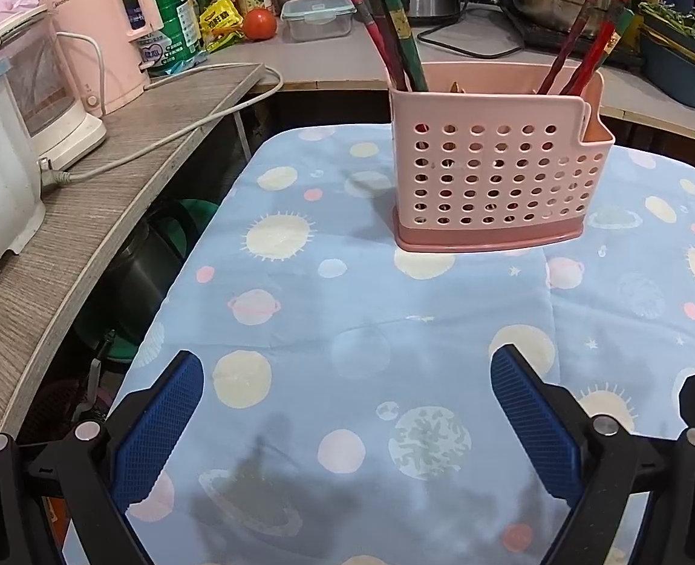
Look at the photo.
camera to the point at [98, 207] distance pls
Use centimetres. Say it as you would aloud.

Thirty centimetres.

Depth of the point at [260, 512] from the viewer in centimetres? Say it as you would aloud.

Twenty centimetres.

Estimate how far from the lens the pink holder at [496, 170] is. Use centimetres. Say it as you would aloud.

Twenty-five centimetres.

Which is further off, the point at [535, 306] or the point at [69, 150]?

The point at [69, 150].

Has the point at [266, 46] got more than 40 centimetres of space between it and the camera? Reply YES or NO.

YES.

what is distance of the point at [227, 274] to the camera
Use centimetres. Say it as you would aloud.

Thirty-three centimetres.

Need depth of the point at [34, 287] from the camera. Use centimetres. Say it as you would aloud.

Twenty-five centimetres.

